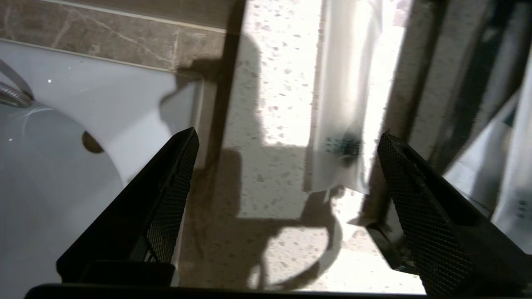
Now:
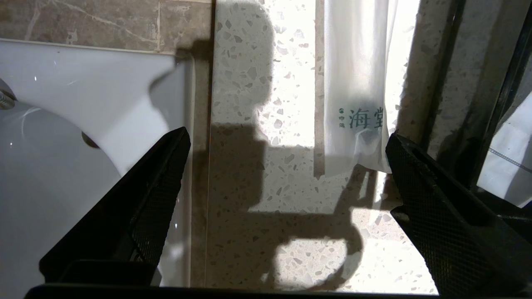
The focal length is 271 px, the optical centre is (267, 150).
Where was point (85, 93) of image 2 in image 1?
[100, 101]
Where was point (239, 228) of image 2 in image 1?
[236, 230]
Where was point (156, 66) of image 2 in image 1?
[168, 83]
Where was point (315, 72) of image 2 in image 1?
[312, 107]
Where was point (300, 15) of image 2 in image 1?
[304, 62]
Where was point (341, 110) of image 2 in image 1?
[328, 139]
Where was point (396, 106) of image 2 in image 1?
[375, 140]
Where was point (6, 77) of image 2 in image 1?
[29, 79]
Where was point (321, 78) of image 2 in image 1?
[315, 112]
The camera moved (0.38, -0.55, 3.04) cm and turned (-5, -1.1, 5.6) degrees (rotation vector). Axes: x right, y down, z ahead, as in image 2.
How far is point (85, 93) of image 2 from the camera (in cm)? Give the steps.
Same point in image 1: (100, 101)
Lens distortion: small
With the camera's turn undone = (100, 101) rotated by (5, 1.1, -5.6) degrees = (99, 93)
Parallax in x = 99 - 85 = 14 px
Pixels from centre = 99 - 267 = -168 px
Depth = (focal length * move right - pixels from centre * move ahead) / parallax = (271 * 0.38 - (-168) * 3.04) / 14 = (102.98 - (-510.72)) / 14 = 613.7 / 14 = 43.8 cm
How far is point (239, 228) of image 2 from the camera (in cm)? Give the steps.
Same point in image 1: (236, 230)
Lens distortion: small
With the camera's turn undone = (236, 230) rotated by (5, 1.1, -5.6) degrees = (248, 207)
Parallax in y = 207 - 228 = -21 px
Pixels from centre = 207 - 150 = 57 px
Depth = (focal length * move down - pixels from centre * move ahead) / parallax = (271 * (-0.55) - 57 * 3.04) / (-21) = (-149.05 - 173.28) / (-21) = -322.33 / (-21) = 15.3 cm
